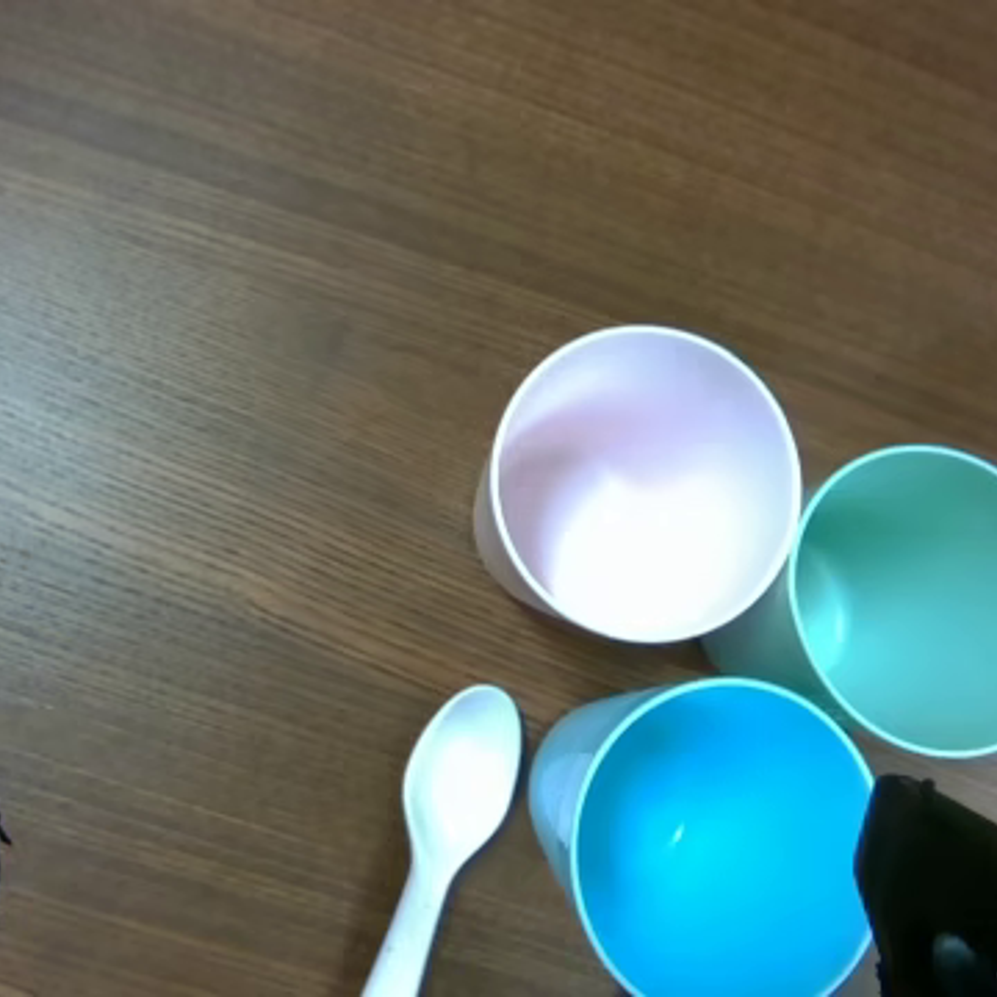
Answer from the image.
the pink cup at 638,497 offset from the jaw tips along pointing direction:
0.189 meters.
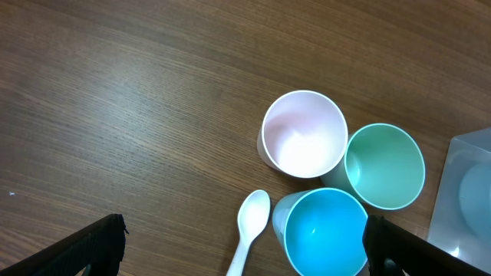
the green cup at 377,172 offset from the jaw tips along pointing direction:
0.154 meters.
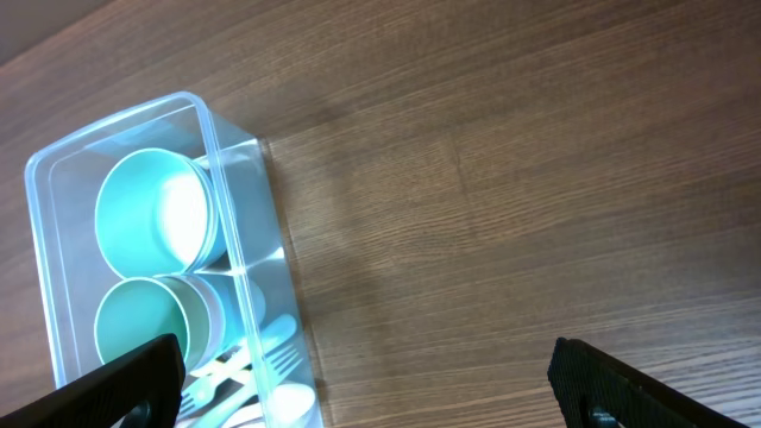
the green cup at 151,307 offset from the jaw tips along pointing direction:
0.158 meters.
